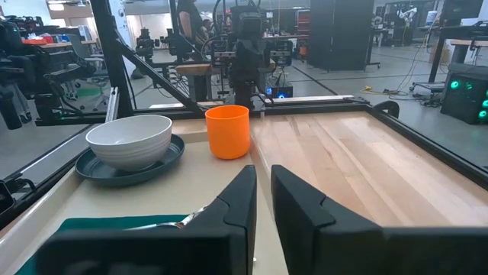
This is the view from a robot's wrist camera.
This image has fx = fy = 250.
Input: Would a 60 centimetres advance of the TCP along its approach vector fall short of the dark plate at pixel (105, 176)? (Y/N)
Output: N.
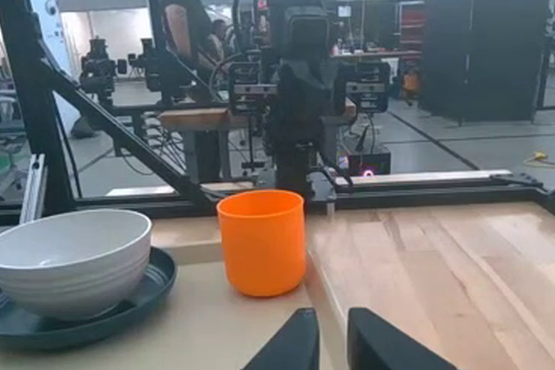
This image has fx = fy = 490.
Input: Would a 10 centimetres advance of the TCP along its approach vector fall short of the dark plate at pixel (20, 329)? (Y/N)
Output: Y.
